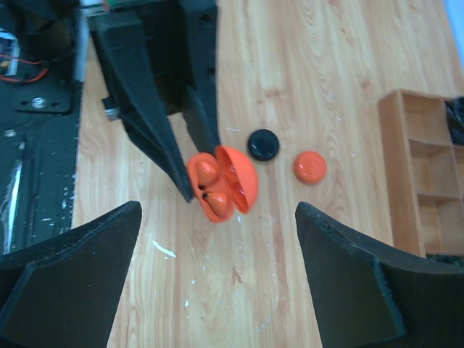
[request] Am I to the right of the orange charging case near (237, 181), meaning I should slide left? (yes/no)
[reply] no
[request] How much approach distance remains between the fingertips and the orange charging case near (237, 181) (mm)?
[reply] 31 millimeters
